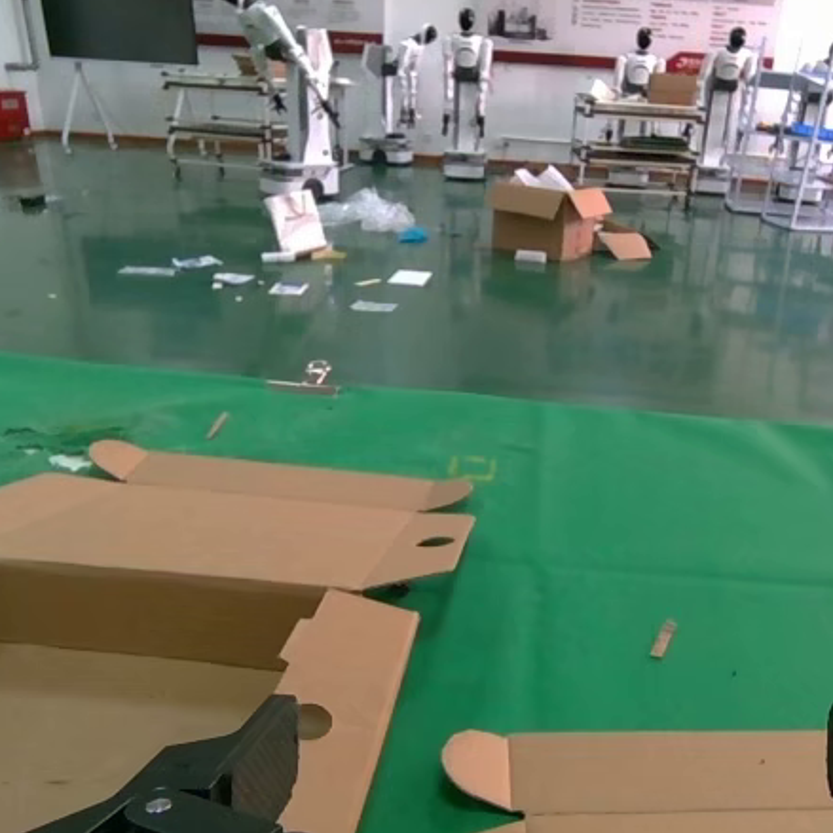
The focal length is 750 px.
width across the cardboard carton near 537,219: 1.2 feet
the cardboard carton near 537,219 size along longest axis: 1.9 feet
